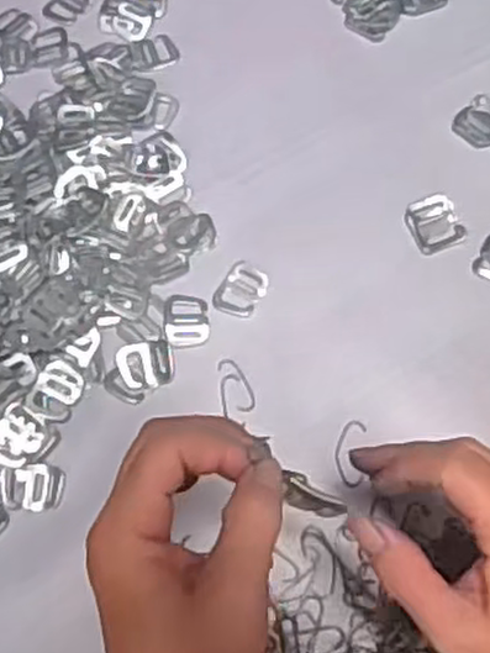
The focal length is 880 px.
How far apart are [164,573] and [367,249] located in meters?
0.289

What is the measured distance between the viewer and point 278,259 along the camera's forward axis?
21.35 inches

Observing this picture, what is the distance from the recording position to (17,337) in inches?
20.04

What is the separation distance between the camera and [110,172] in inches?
21.79

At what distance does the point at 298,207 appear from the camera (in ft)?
1.812

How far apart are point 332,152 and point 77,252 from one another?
0.579 ft

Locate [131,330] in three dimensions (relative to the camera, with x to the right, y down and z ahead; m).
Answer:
(-0.068, 0.001, 0.526)

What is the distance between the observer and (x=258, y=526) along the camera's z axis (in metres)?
0.322

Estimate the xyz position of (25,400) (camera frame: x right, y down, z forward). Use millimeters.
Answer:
(-124, 41, 504)

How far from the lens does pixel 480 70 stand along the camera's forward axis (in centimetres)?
58.7

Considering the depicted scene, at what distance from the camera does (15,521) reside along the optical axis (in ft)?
1.616

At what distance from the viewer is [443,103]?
0.577 meters

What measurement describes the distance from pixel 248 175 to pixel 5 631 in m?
0.301

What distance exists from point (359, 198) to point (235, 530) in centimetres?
29.2

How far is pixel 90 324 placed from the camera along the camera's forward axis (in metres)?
0.524

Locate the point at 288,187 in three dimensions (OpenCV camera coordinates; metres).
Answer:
(0.028, -0.090, 0.558)

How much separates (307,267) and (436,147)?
4.77 inches

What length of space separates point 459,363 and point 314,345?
86 mm
